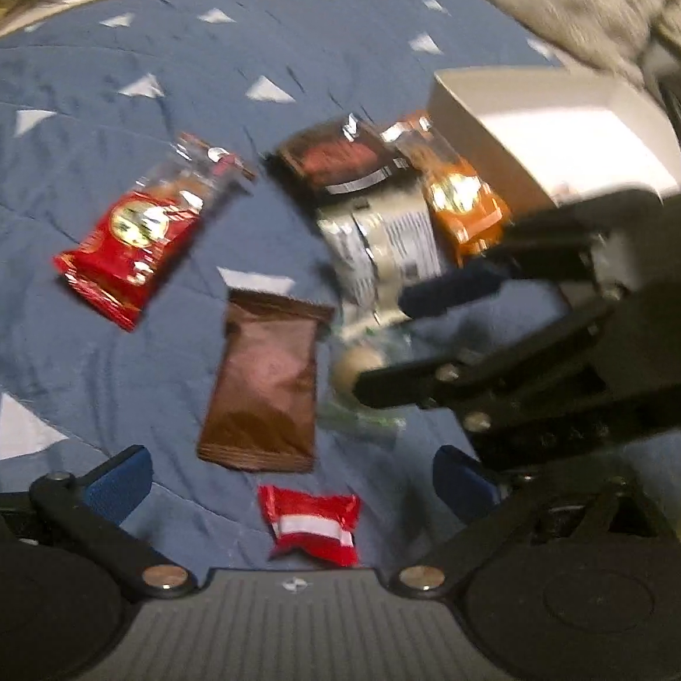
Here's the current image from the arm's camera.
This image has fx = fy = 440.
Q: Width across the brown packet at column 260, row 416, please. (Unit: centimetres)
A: 5 centimeters
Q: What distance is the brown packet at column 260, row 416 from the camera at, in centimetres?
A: 20 centimeters
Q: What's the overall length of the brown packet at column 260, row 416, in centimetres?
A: 9 centimeters
